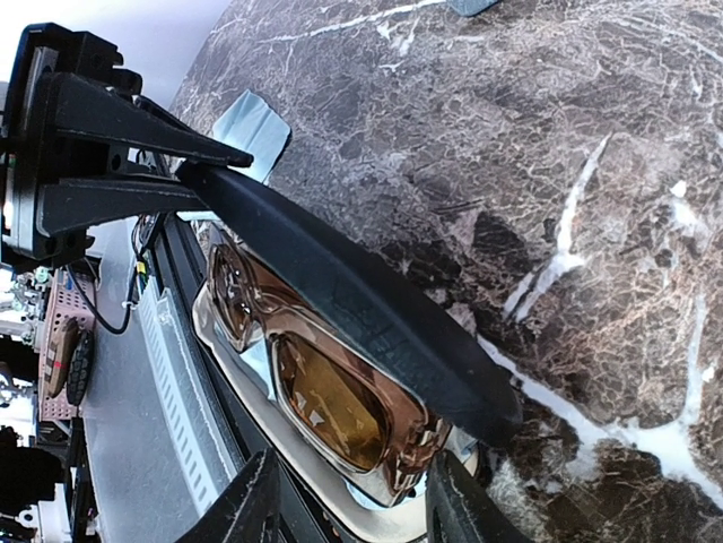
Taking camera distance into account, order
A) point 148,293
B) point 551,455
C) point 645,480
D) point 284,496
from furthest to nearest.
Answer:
1. point 148,293
2. point 284,496
3. point 551,455
4. point 645,480

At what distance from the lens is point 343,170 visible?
0.197 m

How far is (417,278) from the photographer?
151 mm

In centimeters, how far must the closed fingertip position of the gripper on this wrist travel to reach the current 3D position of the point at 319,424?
2.0

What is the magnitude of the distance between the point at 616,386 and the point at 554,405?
0.021m

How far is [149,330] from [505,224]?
33.9 centimetres

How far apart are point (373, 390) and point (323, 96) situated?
0.195m

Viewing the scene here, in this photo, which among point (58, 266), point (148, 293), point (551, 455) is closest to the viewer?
point (551, 455)

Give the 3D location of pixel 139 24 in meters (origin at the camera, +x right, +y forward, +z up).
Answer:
(-0.345, 0.478, 0.404)

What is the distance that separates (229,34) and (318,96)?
309 mm

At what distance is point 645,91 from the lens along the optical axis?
9.7cm

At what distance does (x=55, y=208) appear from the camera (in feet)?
0.359

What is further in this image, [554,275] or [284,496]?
[284,496]

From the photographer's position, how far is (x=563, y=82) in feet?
0.394

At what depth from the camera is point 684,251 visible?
0.276ft

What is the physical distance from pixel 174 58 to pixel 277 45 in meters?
0.359

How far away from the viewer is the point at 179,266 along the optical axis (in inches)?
12.92

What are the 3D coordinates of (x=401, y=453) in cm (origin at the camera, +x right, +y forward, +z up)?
(1.3, 8.9, -4.5)

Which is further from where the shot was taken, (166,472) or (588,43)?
(166,472)

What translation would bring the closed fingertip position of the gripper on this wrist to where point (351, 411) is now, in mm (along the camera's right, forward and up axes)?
(0, 5, 15)

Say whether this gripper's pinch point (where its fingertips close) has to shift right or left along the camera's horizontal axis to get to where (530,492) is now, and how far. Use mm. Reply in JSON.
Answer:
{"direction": "right", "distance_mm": 56}

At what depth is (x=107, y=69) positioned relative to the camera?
0.134 metres

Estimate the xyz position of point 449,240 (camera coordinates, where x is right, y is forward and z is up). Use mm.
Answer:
(37, 144, 12)

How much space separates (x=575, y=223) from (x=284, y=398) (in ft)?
0.367

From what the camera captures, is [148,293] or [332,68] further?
[148,293]

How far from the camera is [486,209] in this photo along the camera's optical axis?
0.135 m

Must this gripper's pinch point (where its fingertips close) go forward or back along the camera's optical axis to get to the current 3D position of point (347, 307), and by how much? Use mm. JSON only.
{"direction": "back", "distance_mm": 18}
